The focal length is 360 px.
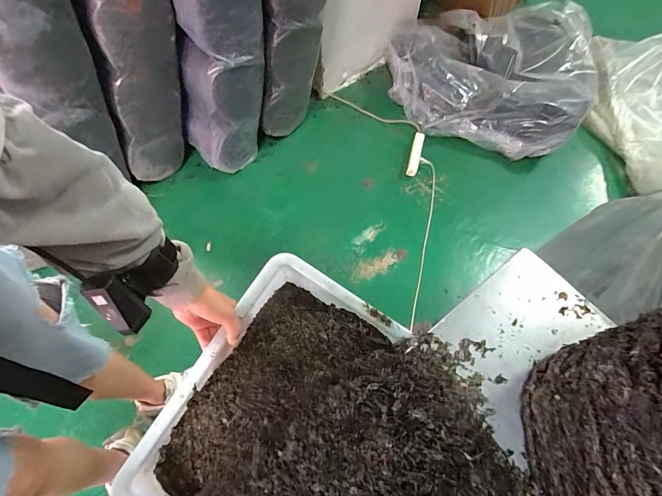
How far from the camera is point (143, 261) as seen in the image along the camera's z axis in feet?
1.171

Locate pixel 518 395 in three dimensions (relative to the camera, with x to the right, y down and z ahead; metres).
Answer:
(0.192, 0.151, 0.365)

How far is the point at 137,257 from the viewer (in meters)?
0.349

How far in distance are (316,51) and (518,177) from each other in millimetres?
789

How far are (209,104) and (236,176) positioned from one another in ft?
0.871

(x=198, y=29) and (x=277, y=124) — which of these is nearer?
(x=198, y=29)

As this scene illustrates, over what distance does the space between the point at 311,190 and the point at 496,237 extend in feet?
2.061

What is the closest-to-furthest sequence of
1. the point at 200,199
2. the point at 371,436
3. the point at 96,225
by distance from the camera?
the point at 96,225 < the point at 371,436 < the point at 200,199

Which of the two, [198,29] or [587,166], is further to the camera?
[587,166]

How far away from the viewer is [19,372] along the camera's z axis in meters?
0.384

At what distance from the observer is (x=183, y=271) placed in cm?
39.2

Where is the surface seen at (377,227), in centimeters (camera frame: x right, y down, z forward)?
(15.1, -6.6, 116.8)

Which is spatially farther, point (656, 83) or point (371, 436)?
point (656, 83)

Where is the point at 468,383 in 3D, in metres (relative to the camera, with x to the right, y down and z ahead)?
(0.144, 0.142, 0.373)

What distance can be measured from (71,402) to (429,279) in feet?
2.989

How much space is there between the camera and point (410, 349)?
0.391 metres

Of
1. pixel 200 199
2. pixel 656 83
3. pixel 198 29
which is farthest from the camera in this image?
pixel 656 83

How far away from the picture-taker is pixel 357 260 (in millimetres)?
1130

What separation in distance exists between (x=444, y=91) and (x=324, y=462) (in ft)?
4.059

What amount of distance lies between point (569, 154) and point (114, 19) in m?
1.448

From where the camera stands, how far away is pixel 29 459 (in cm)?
53.8

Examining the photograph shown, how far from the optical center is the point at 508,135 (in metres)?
1.239

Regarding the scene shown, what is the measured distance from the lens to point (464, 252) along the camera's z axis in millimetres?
1132
